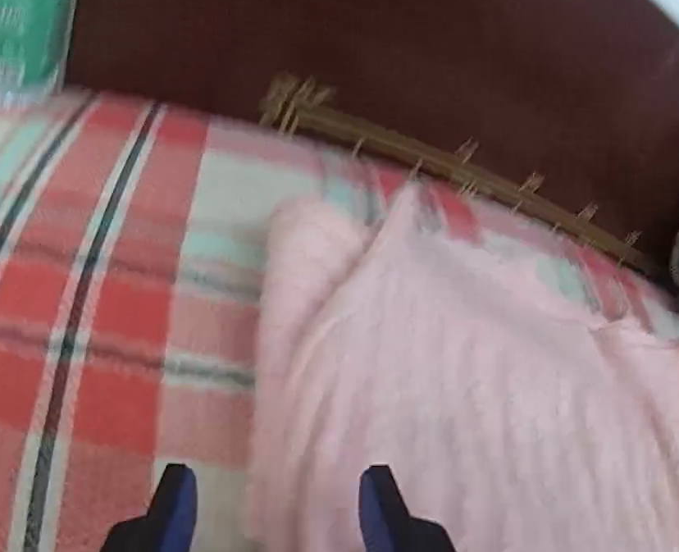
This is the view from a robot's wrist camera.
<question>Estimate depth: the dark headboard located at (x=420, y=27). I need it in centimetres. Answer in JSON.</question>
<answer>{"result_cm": 34.0}</answer>
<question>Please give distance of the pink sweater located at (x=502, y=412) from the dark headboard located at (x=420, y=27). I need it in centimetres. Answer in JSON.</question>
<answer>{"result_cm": 27.3}</answer>
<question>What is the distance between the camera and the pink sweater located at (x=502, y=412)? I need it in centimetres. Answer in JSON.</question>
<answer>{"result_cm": 22.2}</answer>
